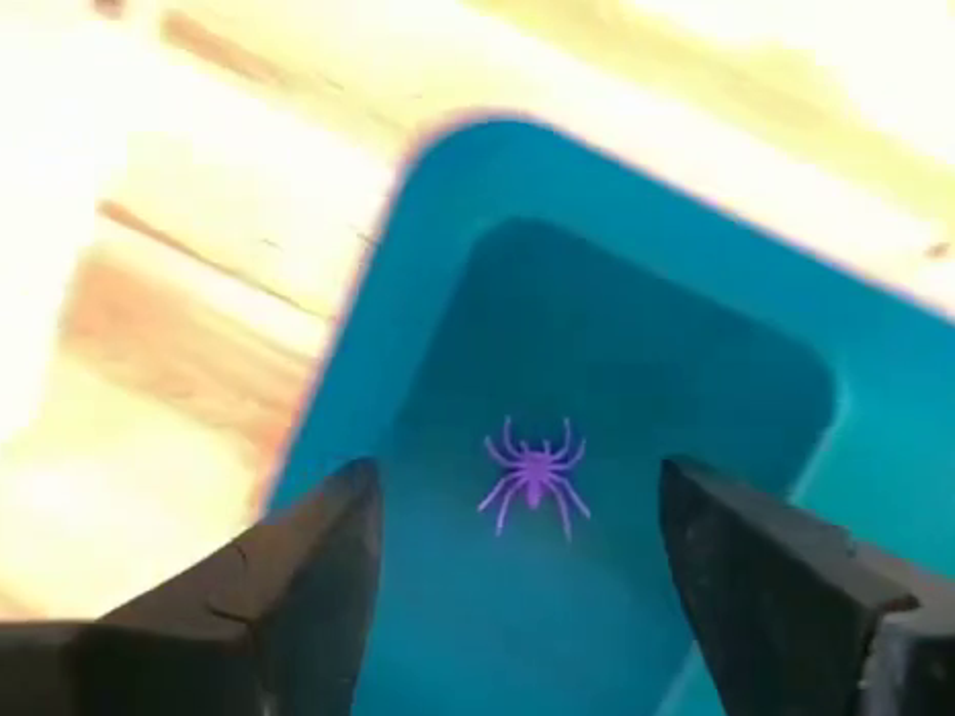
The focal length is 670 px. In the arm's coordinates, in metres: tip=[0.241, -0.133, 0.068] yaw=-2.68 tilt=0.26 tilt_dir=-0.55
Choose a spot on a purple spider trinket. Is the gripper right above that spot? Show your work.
Purple spider trinket: at (531, 476)
Where the gripper would land: (545, 401)
Error right in the picture ~ -0.003 m
Error up in the picture ~ -0.021 m
Picture right, in the arm's axes = (cos(yaw), sin(yaw)) = (cos(-2.68), sin(-2.68)) = (-0.895, -0.445)
Picture up, in the arm's axes = (-sin(yaw), cos(yaw)) = (0.445, -0.895)
Move = error right * picture right + error up * picture up = -0.003 * (-0.895, -0.445) + (-0.021) * (0.445, -0.895) = (-0.007, 0.020) m
New position = tip + move = (0.241, -0.133) + (-0.007, 0.020) = (0.234, -0.113) m
Distance to move = sqrt((-0.007)**2 + 0.020**2) = 0.021 m
Lined up (within 0.02 m)? 0.021 >= 0.02, so no
